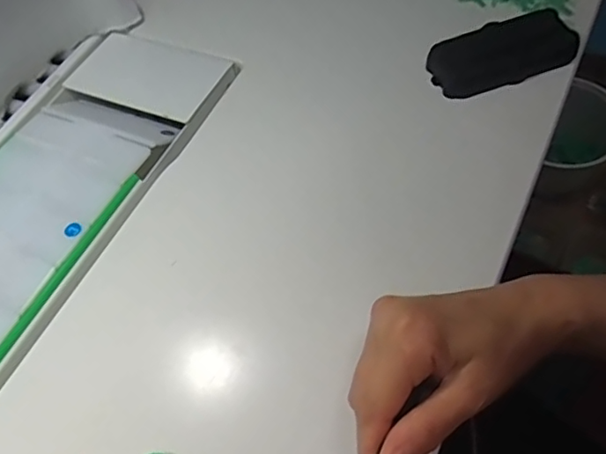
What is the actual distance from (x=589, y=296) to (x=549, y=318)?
0.031m

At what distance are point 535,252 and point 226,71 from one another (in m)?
0.411

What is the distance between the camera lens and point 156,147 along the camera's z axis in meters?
0.443

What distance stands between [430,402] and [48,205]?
1.002 ft

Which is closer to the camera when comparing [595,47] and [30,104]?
[30,104]

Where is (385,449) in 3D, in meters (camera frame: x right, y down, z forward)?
(0.037, 0.101, 0.245)

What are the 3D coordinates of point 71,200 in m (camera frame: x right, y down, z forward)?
(-0.166, -0.018, 0.412)

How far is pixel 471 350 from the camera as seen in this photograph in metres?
0.257

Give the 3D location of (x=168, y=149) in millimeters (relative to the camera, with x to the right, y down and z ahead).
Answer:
(-104, -59, 445)

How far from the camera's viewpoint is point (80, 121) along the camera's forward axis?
460 mm

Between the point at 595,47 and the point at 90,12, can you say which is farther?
the point at 595,47

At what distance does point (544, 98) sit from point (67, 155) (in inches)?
15.42

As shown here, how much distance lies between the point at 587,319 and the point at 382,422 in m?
0.117

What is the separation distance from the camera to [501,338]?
263 mm

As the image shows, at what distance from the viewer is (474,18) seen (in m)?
0.523

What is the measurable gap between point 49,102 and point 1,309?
0.200 m

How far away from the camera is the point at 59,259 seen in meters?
0.384

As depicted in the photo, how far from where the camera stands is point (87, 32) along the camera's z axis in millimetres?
521

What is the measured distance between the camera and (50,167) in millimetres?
432

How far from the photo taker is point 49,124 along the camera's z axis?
0.460 metres
